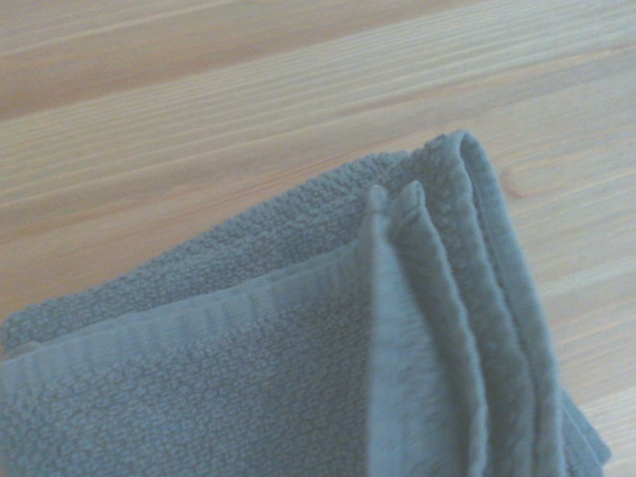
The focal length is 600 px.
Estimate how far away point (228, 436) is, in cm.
23.9
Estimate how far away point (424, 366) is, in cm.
24.9
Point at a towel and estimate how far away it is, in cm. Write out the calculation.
Position in the image: (352, 328)
Edge pixels: (42, 303), (539, 303)
Apparent size = 539 - 42 = 497 px
Actual size ≈ 21.0 cm
Depth = focal length × actual size / apparent size = 600 × 21.0 / 497 = 25.4 cm
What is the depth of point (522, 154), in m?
0.287
